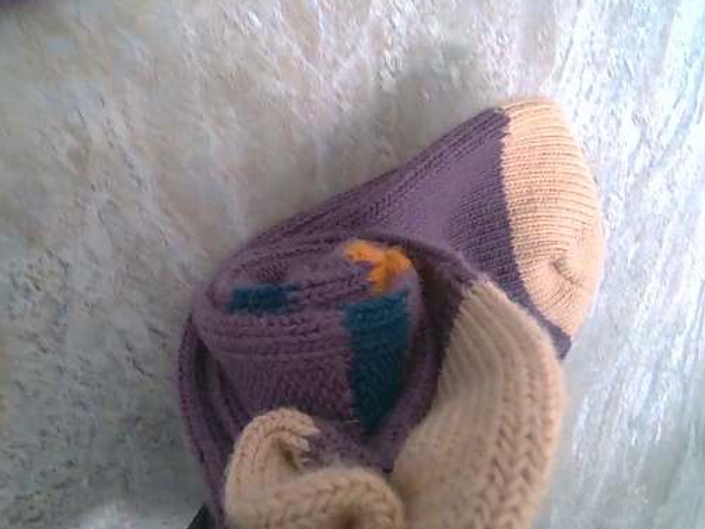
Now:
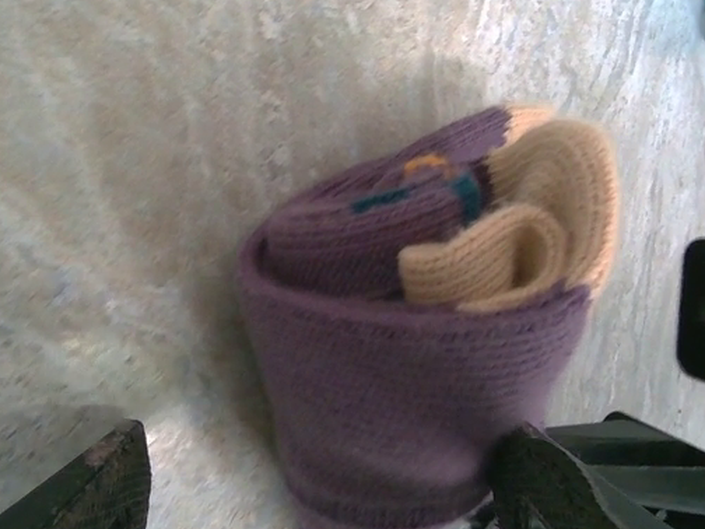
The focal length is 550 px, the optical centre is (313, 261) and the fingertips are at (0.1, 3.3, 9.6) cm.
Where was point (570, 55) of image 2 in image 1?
[641, 106]
